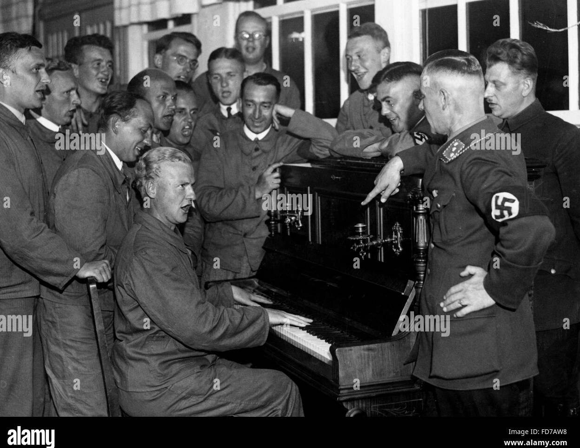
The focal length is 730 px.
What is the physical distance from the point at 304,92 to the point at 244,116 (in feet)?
3.99

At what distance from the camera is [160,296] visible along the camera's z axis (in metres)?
2.92

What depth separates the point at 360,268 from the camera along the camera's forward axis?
3.27 m

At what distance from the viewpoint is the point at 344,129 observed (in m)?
4.40

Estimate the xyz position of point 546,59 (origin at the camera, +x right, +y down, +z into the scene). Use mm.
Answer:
(1263, -807, 3584)

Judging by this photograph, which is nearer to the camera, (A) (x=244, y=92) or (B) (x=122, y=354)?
(B) (x=122, y=354)

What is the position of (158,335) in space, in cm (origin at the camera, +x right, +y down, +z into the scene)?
(-54, 46, 299)

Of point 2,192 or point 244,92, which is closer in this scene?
point 2,192

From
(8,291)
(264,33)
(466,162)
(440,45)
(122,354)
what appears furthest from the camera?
(264,33)

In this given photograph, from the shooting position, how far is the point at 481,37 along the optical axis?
3.95 metres

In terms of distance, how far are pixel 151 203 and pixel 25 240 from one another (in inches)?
27.1

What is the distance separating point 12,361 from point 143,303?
1076 millimetres

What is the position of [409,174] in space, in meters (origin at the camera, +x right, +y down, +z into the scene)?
(0.48, -0.20, 2.93)

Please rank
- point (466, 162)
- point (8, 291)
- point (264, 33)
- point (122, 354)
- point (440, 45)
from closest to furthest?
point (466, 162) → point (122, 354) → point (8, 291) → point (440, 45) → point (264, 33)

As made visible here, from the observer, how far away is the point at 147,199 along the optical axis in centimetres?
314

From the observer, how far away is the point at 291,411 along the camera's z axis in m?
3.10

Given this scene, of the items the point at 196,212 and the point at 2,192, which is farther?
the point at 196,212

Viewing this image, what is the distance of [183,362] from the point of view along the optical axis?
3.02 m

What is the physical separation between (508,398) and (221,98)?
3.20m

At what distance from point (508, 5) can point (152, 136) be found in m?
2.06

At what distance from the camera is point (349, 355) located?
2776 millimetres

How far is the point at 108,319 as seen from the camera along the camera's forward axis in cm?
362

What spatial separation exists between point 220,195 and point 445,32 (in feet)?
5.28
